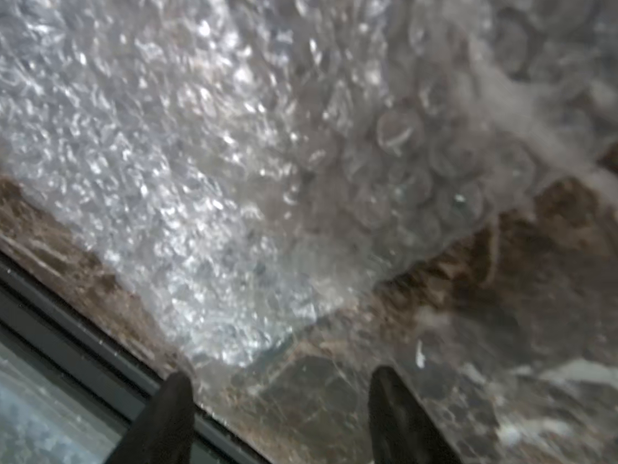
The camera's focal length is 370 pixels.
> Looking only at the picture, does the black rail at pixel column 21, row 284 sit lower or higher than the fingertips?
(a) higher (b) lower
(a)
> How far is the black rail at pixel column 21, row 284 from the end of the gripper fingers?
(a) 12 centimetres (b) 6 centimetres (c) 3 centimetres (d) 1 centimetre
(a)
